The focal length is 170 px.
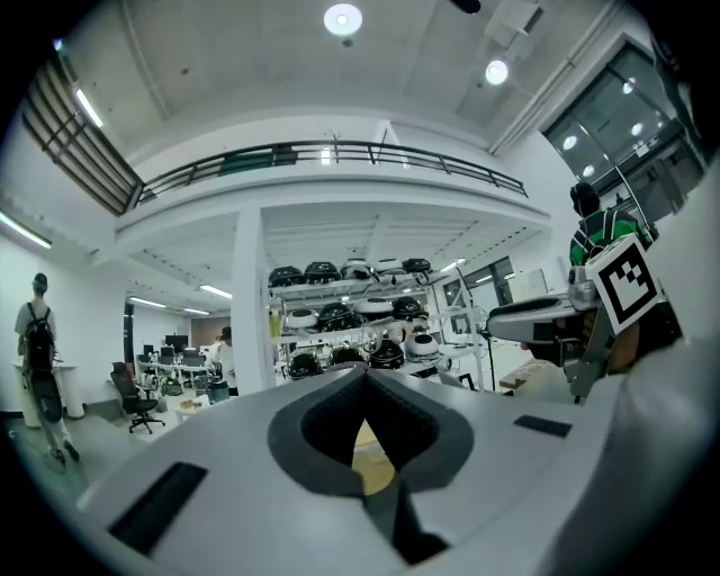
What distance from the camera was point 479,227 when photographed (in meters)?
2.913

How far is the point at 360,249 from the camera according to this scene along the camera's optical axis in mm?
3210

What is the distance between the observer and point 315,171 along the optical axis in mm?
1489

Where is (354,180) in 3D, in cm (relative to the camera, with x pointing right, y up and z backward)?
(-8.3, 112.7, -164.8)

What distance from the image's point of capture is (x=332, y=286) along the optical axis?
4.722 feet

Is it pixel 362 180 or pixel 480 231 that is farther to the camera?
pixel 480 231

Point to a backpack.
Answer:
(42, 354)

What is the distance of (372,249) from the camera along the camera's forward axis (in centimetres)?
294.9

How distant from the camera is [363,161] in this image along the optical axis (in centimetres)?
210.8

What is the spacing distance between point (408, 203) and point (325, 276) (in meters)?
1.198

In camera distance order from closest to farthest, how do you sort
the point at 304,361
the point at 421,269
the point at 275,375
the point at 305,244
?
the point at 275,375, the point at 304,361, the point at 421,269, the point at 305,244

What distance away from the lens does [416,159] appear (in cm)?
229.6

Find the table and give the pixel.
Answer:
[371,469]

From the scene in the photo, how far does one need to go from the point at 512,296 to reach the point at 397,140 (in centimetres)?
436.5

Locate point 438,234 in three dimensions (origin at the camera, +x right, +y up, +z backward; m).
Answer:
(1.482, 1.008, -3.108)

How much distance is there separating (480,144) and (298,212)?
4.922 m

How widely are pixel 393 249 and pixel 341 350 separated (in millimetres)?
2537

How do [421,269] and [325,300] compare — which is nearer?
[421,269]

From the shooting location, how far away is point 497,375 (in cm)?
240.5
